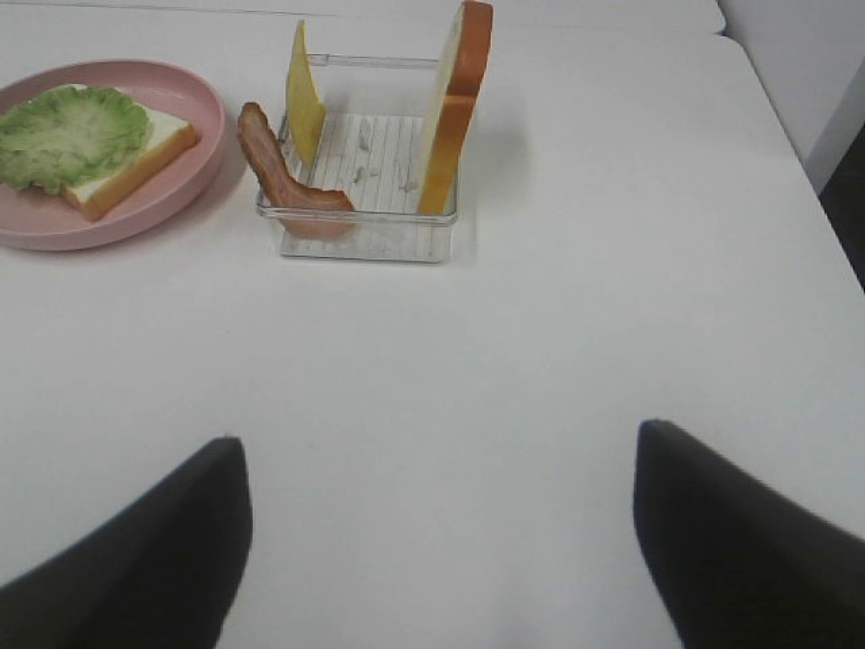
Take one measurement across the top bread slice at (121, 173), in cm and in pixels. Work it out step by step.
True span ≈ 10.6 cm
Edges: (84, 214), (174, 116)
Span in the image = √((174 - 84)² + (214 - 116)²) = 133 px
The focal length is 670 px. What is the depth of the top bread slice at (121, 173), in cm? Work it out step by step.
Depth = focal length × true span / span in the image = 670 × 10.6 / 133 = 53.4 cm
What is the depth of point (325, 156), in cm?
55.0
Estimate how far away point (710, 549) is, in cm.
9.4
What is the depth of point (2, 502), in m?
0.36
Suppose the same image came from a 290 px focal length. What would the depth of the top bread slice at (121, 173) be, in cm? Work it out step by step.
Depth = focal length × true span / span in the image = 290 × 10.6 / 133 = 23.1 cm
